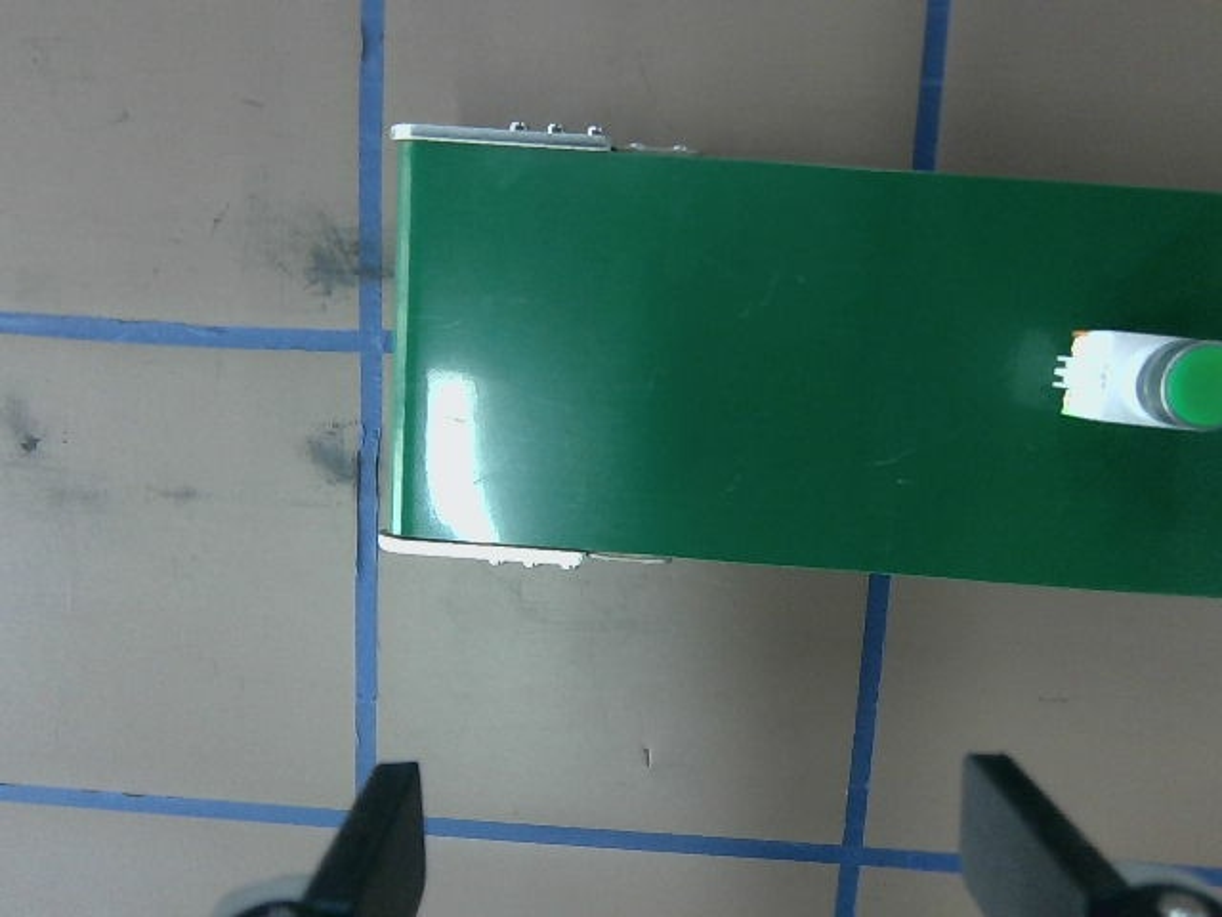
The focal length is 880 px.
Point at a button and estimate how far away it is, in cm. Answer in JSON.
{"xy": [1146, 379], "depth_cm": 29.2}
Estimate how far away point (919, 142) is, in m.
0.382
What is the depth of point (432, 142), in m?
0.320
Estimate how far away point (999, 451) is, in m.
0.331
